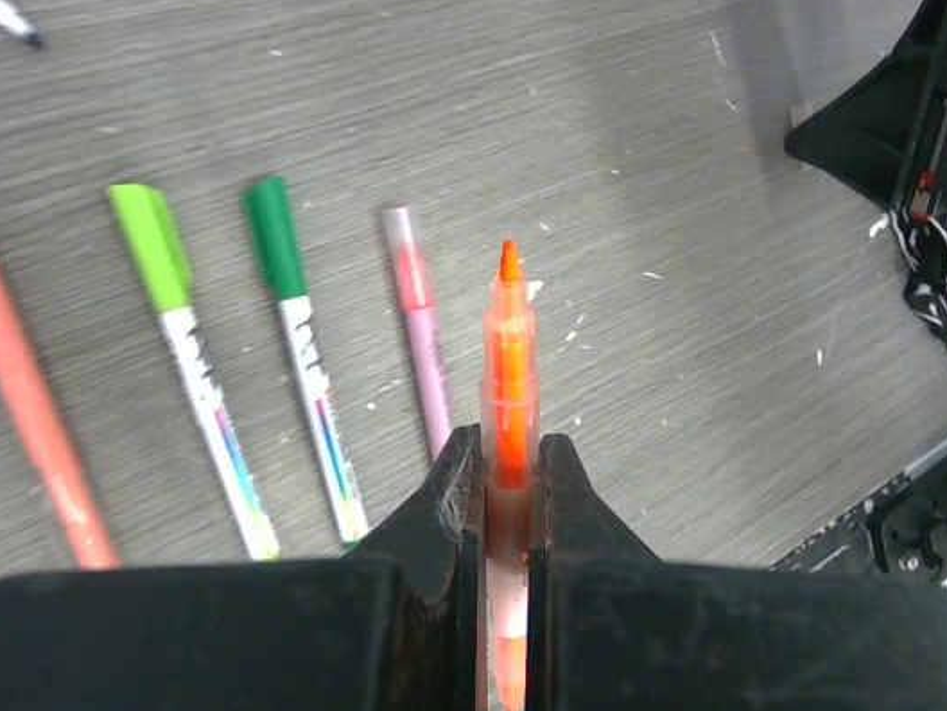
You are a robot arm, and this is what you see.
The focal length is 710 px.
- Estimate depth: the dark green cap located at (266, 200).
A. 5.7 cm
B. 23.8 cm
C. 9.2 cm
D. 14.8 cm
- B. 23.8 cm
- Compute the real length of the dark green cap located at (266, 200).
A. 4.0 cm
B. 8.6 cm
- A. 4.0 cm
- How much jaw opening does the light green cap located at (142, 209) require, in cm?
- 1.6 cm.
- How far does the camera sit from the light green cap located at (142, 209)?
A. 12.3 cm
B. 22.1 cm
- B. 22.1 cm
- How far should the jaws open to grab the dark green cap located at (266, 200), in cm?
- 1.5 cm.
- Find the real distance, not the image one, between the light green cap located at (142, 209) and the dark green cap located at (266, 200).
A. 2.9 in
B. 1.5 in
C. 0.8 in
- B. 1.5 in
